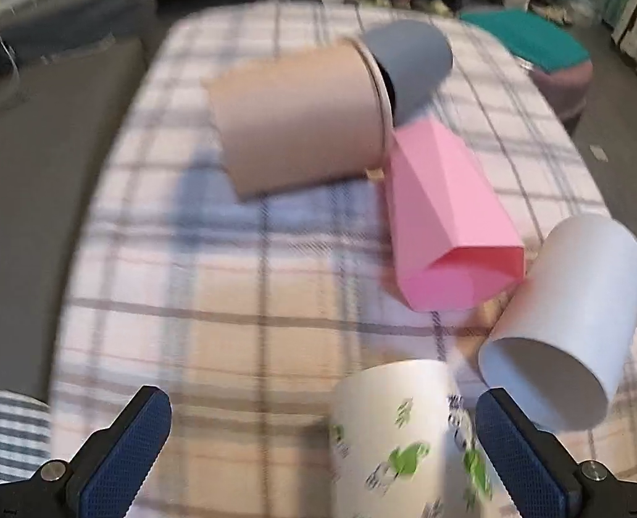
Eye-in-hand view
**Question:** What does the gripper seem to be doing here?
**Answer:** It seems to be reaching for one of the cups on the table.

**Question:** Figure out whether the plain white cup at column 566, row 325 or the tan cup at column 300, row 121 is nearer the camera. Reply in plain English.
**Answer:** The tan cup at column 300, row 121 and the plain white cup at column 566, row 325 differ in depth, and the closer of them is the plain white cup.

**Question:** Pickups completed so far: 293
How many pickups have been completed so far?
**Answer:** 293 pickups

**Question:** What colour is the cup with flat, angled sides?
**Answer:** The cup with flat, angled sides is pink.

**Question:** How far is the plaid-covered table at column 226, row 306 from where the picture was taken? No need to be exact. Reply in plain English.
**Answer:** The plaid-covered table at column 226, row 306 has a depth from the camera of 0.19 metres.

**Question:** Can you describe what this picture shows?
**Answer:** A two-fingered gripper is held over a table with a checked cloth, where several cups of different colours are lying or standing.

